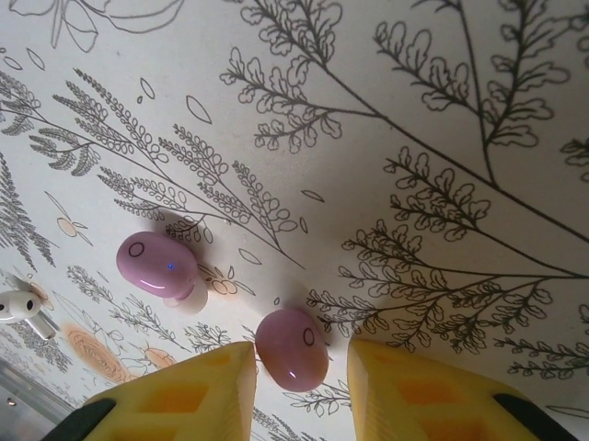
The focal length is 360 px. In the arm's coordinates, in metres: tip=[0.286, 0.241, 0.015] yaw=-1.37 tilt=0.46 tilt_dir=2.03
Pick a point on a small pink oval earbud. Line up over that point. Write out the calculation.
Small pink oval earbud: at (154, 262)
Going straight down, the gripper lands at: (301, 356)
Error right in the picture ≈ -0.037 m
Error up in the picture ≈ 0.024 m
Picture right, in the arm's axes = (cos(yaw), sin(yaw)) = (cos(-1.37), sin(-1.37)) = (0.199, -0.980)
Picture up, in the arm's axes = (-sin(yaw), cos(yaw)) = (0.980, 0.199)
Move = error right × picture right + error up × picture up = -0.037 × (0.199, -0.980) + 0.024 × (0.980, 0.199) = (0.016, 0.041) m
Goal = tip + move = (0.286, 0.241) + (0.016, 0.041) = (0.302, 0.282) m
Length of the move = √(0.016² + 0.041²) = 0.044 m
Lined up to begin with (within 0.02 m)? 0.044 ≥ 0.02, so no
